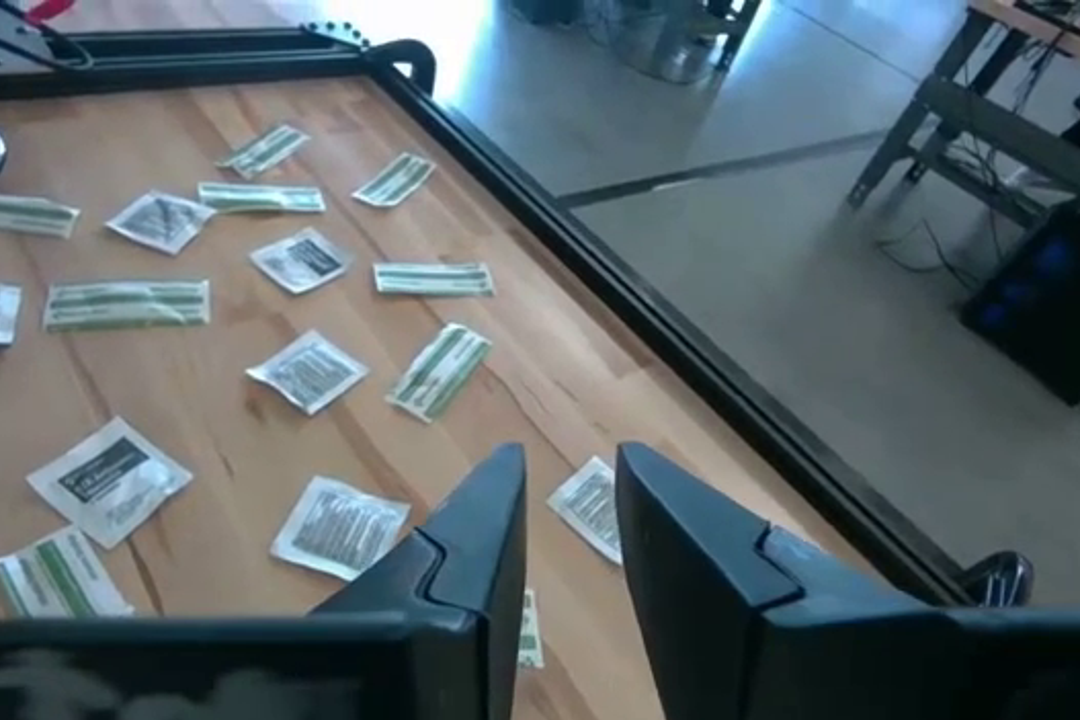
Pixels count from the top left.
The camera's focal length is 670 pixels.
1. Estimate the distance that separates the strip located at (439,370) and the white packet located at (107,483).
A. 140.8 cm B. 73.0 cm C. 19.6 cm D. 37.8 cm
C
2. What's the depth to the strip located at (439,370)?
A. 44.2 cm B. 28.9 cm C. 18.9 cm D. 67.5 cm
A
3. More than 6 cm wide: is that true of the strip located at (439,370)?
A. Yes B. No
B
